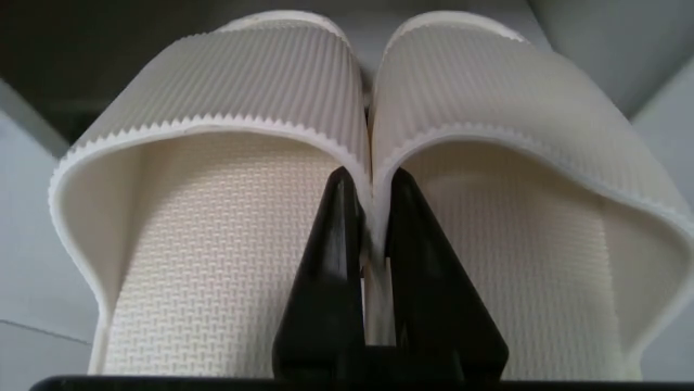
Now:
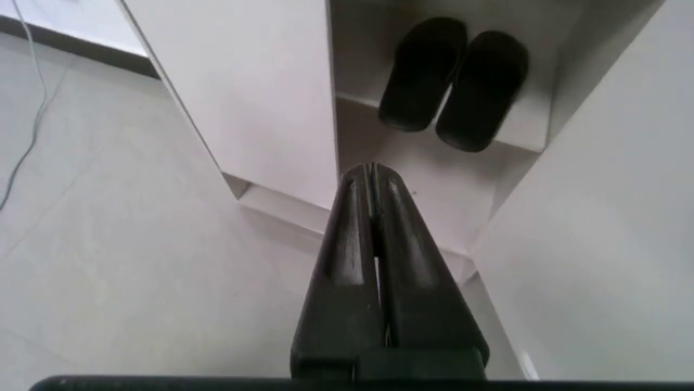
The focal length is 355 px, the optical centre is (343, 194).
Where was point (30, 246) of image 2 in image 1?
out of view
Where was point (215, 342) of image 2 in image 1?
out of view
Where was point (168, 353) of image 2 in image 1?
out of view
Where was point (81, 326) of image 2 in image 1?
out of view
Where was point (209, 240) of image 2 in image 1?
out of view
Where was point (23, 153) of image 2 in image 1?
out of view
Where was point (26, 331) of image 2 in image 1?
out of view
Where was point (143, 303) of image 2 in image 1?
out of view
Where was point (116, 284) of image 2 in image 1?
out of view
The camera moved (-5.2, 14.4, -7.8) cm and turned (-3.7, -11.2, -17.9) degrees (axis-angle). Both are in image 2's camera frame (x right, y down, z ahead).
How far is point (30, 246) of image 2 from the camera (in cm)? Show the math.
In image 1: out of view, so can't triangulate
Estimated depth ≈ 88.3 cm
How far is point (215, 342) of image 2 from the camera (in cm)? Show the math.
In image 1: out of view, so can't triangulate
Estimated depth ≈ 75.0 cm
